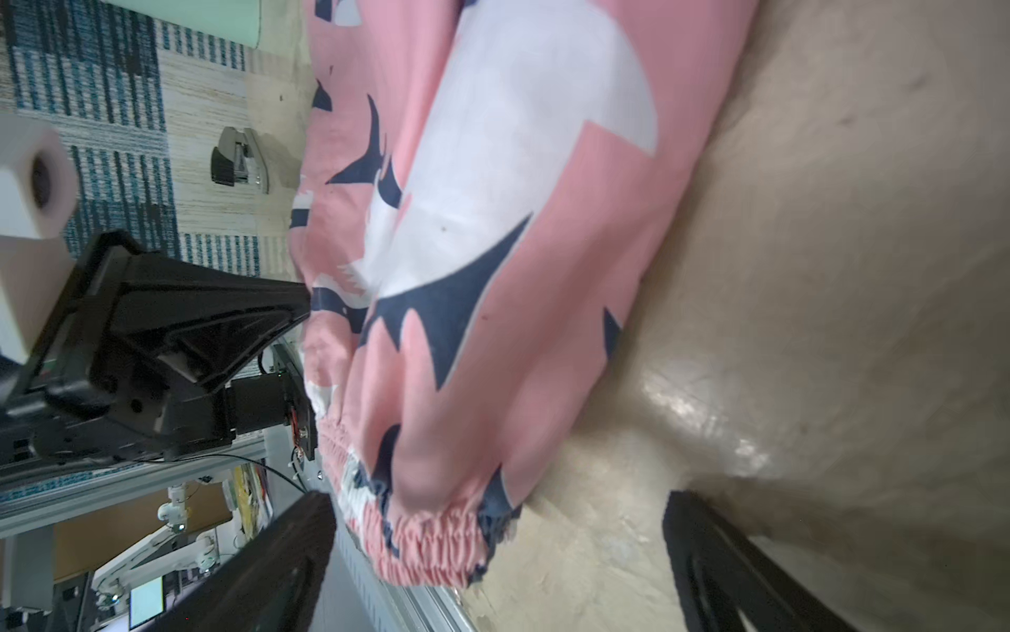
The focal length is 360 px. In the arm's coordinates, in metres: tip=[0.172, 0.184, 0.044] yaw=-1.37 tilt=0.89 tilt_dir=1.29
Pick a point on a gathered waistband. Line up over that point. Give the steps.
Gathered waistband: at (437, 541)
Going straight down, the gripper lands at: (508, 512)
Error right in the image ≈ -0.015 m
Error up in the image ≈ -0.010 m
Image right, in the arm's axes = (cos(yaw), sin(yaw)) = (cos(-1.37), sin(-1.37)) = (0.199, -0.980)
Image up, in the arm's axes = (-sin(yaw), cos(yaw)) = (0.980, 0.199)
Move = error right × image right + error up × image up = -0.015 × (0.199, -0.980) + (-0.010) × (0.980, 0.199) = (-0.013, 0.013) m
New position = tip + move = (0.172, 0.184) + (-0.013, 0.013) = (0.159, 0.197) m
Distance to move = √((-0.013)² + 0.013²) = 0.018 m
Already lined up (within 0.02 m)? 0.018 < 0.02, so yes
